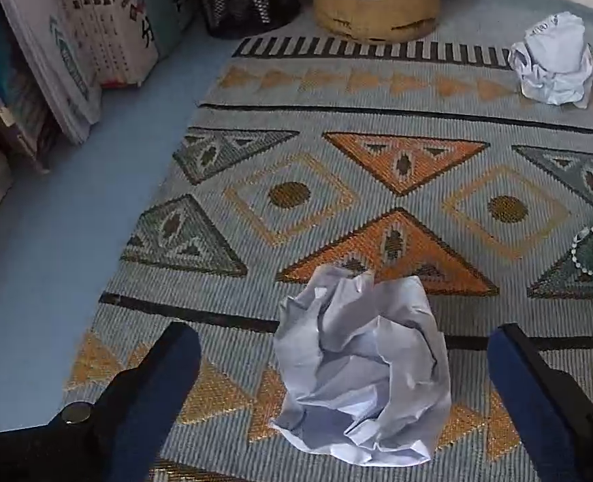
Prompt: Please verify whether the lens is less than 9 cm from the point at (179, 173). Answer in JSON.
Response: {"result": false}

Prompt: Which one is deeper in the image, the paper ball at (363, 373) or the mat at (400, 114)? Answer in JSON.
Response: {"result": "mat"}

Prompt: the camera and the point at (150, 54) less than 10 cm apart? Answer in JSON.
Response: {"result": false}

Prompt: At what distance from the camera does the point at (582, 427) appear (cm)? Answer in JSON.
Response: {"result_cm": 6.0}

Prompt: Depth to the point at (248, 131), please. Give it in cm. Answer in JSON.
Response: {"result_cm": 22.2}

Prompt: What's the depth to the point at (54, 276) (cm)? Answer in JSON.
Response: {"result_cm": 18.1}

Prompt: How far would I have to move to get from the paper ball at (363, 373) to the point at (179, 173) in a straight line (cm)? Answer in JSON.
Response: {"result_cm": 14.9}

